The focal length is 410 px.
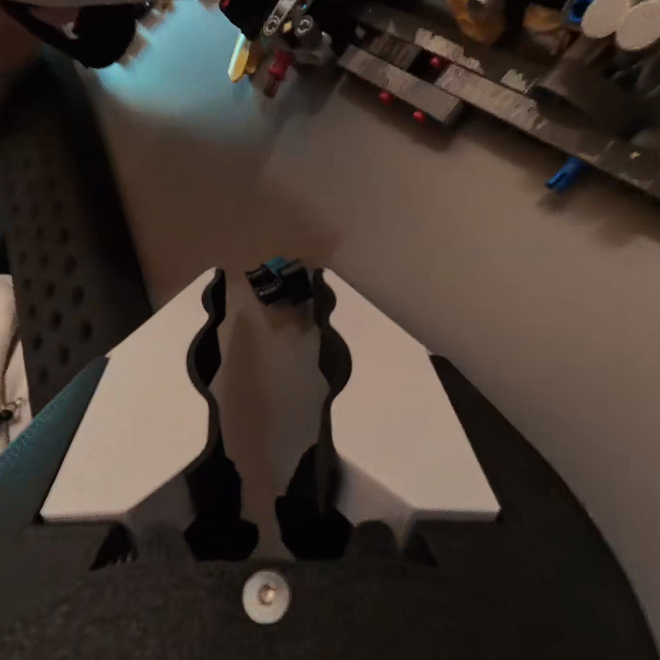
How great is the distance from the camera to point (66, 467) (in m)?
0.064

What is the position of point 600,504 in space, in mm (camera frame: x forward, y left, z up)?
(112, -64, -42)

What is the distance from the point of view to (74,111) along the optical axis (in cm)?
24.2

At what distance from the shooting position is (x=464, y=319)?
0.131 meters

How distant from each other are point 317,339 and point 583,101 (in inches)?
3.96

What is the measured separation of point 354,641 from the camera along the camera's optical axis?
0.158 feet

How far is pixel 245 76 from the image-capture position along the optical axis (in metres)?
0.188

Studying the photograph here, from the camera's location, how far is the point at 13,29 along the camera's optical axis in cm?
20.7

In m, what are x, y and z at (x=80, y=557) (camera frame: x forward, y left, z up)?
(0.054, 0.035, -0.032)

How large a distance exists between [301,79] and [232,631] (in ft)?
0.621

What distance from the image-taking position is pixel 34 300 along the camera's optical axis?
21.8cm

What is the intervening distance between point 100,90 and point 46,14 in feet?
0.519

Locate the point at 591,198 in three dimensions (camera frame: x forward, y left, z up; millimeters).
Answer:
(120, -68, 36)

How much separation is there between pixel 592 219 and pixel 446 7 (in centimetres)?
8.7

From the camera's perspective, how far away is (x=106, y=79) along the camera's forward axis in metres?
0.250

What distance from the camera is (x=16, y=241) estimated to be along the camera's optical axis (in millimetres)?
239
